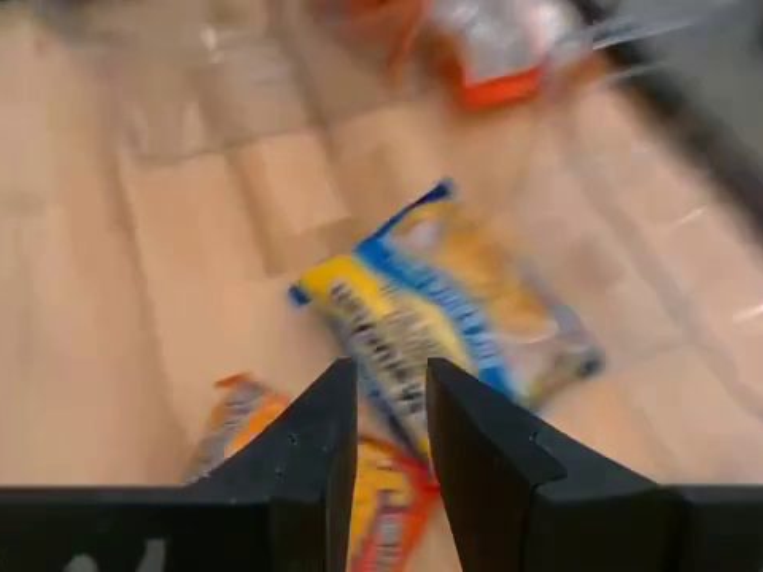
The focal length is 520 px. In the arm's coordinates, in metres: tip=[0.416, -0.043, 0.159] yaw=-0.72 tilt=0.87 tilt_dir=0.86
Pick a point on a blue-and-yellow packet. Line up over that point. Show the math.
Blue-and-yellow packet: at (439, 320)
Going straight down, the gripper lands at: (374, 482)
Offset right in the picture ≈ 0.034 m
Offset up in the picture ≈ 0.078 m
Picture right, in the arm's axes = (cos(yaw), sin(yaw)) = (cos(-0.72), sin(-0.72)) = (0.752, -0.659)
Picture up, in the arm's axes = (-sin(yaw), cos(yaw)) = (0.659, 0.752)
Move = offset right × picture right + offset up × picture up = 0.034 × (0.752, -0.659) + 0.078 × (0.659, 0.752) = (0.077, 0.036) m
Goal = tip + move = (0.416, -0.043) + (0.077, 0.036) = (0.493, -0.007) m
Length of the move = √(0.077² + 0.036²) = 0.085 m
Lined up to begin with (within 0.02 m)? 0.085 ≥ 0.02, so no
